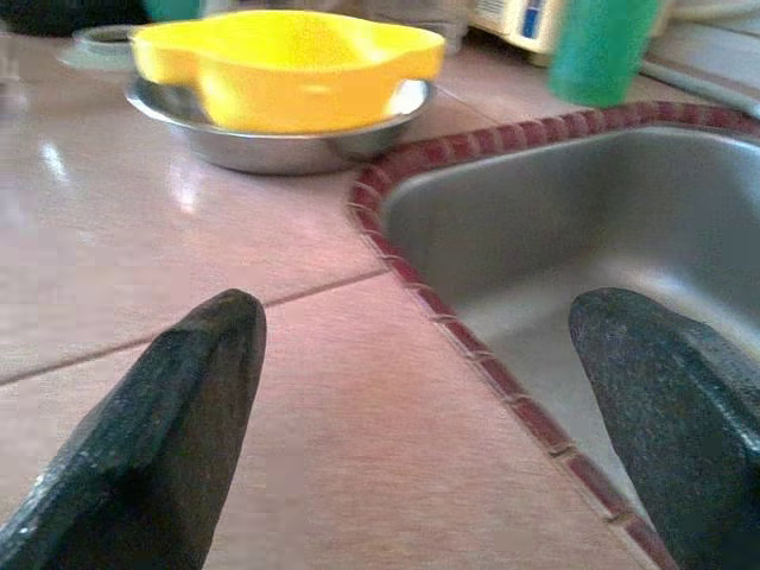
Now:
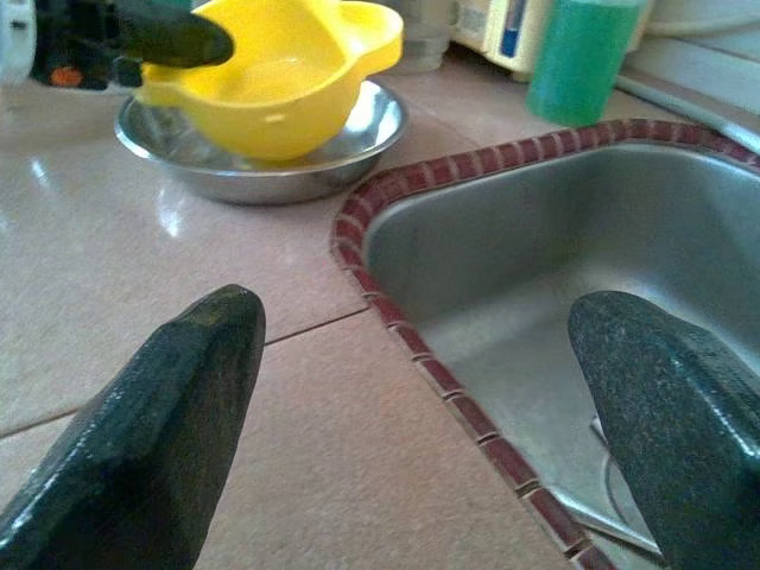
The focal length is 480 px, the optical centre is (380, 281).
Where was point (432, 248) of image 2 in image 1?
[450, 227]
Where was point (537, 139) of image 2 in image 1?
[560, 118]
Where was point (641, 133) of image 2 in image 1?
[667, 116]
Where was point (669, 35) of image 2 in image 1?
[695, 19]
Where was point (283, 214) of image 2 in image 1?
[297, 181]
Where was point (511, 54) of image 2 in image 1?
[531, 35]
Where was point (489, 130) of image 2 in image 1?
[510, 109]
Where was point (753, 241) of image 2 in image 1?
out of view
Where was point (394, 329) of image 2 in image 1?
[414, 291]
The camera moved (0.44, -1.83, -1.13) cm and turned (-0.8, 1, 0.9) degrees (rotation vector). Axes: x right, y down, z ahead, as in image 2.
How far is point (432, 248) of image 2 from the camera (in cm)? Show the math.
In image 1: (450, 227)
Lens distortion: small
Corrected for the turn = (450, 227) rotated by (0.8, -1, -0.9) degrees = (441, 219)
Shift in y = 219 - 248 = -29 px
Pixels from centre = 219 - 281 = -62 px
Depth = (focal length * move down - pixels from centre * move ahead) / shift = (480 * (-1.83) - (-62) * (-1.13)) / (-29) = (-878.4 - 70.06) / (-29) = -948.46 / (-29) = 32.7 cm
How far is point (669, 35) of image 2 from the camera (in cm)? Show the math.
In image 1: (695, 19)
Lens distortion: small
Corrected for the turn = (695, 19) rotated by (0.8, -1, -0.9) degrees = (681, 8)
Shift in y = 8 - 35 = -27 px
Pixels from centre = 8 - 281 = -273 px
Depth = (focal length * move down - pixels from centre * move ahead) / shift = (480 * (-1.83) - (-273) * (-1.13)) / (-27) = (-878.4 - 308.49) / (-27) = -1186.89 / (-27) = 44.0 cm
